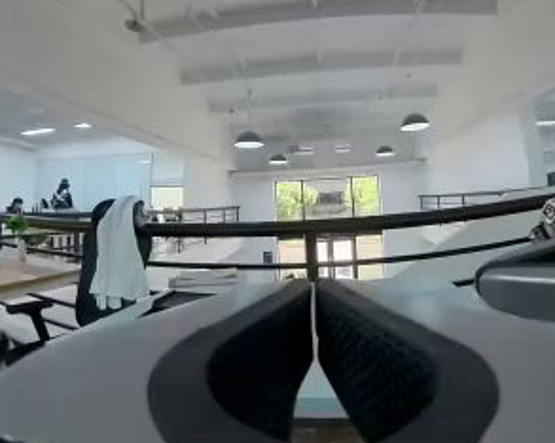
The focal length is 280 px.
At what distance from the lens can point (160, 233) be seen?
64.71 inches

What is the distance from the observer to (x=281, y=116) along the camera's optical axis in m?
6.439

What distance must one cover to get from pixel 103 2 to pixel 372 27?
13.065 feet

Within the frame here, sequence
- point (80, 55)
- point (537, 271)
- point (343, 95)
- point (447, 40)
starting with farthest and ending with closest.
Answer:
point (343, 95), point (447, 40), point (80, 55), point (537, 271)

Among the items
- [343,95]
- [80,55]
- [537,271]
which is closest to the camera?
[537,271]

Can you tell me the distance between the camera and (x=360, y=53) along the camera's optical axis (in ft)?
15.030

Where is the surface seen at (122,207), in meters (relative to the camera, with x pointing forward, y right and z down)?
(1.473, -0.829, -0.047)

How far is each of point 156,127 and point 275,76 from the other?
2.463 meters

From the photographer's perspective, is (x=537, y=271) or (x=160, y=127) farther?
(x=160, y=127)

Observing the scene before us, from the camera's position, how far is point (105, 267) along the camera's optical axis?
143.0 centimetres

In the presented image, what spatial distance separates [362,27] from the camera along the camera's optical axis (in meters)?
3.668

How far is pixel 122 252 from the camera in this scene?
1.423 m

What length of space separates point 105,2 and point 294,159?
4.783 meters

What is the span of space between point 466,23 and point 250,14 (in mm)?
3555

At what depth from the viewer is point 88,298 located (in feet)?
4.843

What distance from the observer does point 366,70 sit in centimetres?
484.4

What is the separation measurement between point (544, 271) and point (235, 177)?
678.0 cm

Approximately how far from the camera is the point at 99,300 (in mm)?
1423

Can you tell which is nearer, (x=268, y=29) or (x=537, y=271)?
(x=537, y=271)

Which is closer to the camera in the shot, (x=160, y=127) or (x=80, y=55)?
(x=80, y=55)

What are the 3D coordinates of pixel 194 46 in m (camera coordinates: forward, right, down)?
(4.224, -1.521, -2.911)

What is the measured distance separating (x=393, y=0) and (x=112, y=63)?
14.041 feet

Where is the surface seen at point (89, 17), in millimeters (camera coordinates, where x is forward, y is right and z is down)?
(2918, -2681, -2560)
